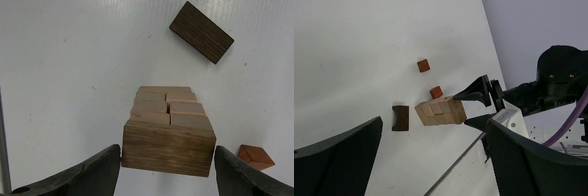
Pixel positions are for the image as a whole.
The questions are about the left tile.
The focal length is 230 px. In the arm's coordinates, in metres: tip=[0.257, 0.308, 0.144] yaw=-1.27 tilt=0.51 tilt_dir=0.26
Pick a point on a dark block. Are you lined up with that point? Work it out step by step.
Dark block: pixel (167, 149)
Spot straight below the gripper: (166, 150)
Error right in the picture ~ 0.001 m
Error up in the picture ~ 0.003 m
Picture right, in the arm's axes = (cos(yaw), sin(yaw)) = (cos(-1.27), sin(-1.27)) = (0.296, -0.955)
Picture up, in the arm's axes = (-sin(yaw), cos(yaw)) = (0.955, 0.296)
Move = error right * picture right + error up * picture up = 0.001 * (0.296, -0.955) + 0.003 * (0.955, 0.296) = (0.003, 0.000) m
New position = tip + move = (0.257, 0.308) + (0.003, 0.000) = (0.260, 0.308) m
Length of the move = sqrt(0.003**2 + 0.000**2) = 0.003 m
Lined up (within 0.02 m)? 0.003 < 0.02, so yes
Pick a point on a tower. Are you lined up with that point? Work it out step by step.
Tower: pixel (167, 109)
Spot straight below the gripper: (166, 150)
Error right in the picture ~ 0.000 m
Error up in the picture ~ 0.010 m
Picture right, in the arm's axes = (cos(yaw), sin(yaw)) = (cos(-1.27), sin(-1.27)) = (0.296, -0.955)
Picture up, in the arm's axes = (-sin(yaw), cos(yaw)) = (0.955, 0.296)
Move = error right * picture right + error up * picture up = 0.000 * (0.296, -0.955) + 0.010 * (0.955, 0.296) = (0.010, 0.003) m
New position = tip + move = (0.257, 0.308) + (0.010, 0.003) = (0.267, 0.311) m
Length of the move = sqrt(0.010**2 + 0.003**2) = 0.010 m
Lined up (within 0.02 m)? 0.010 < 0.02, so yes
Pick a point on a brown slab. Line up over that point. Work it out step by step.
Brown slab: pixel (202, 24)
Spot straight below the gripper: (166, 150)
Error right in the picture ~ 0.034 m
Error up in the picture ~ 0.080 m
Picture right, in the arm's axes = (cos(yaw), sin(yaw)) = (cos(-1.27), sin(-1.27)) = (0.296, -0.955)
Picture up, in the arm's axes = (-sin(yaw), cos(yaw)) = (0.955, 0.296)
Move = error right * picture right + error up * picture up = 0.034 * (0.296, -0.955) + 0.080 * (0.955, 0.296) = (0.086, -0.009) m
New position = tip + move = (0.257, 0.308) + (0.086, -0.009) = (0.343, 0.299) m
Length of the move = sqrt(0.086**2 + (-0.009)**2) = 0.086 m
Lined up before the move (within 0.02 m)? 0.086 >= 0.02, so no
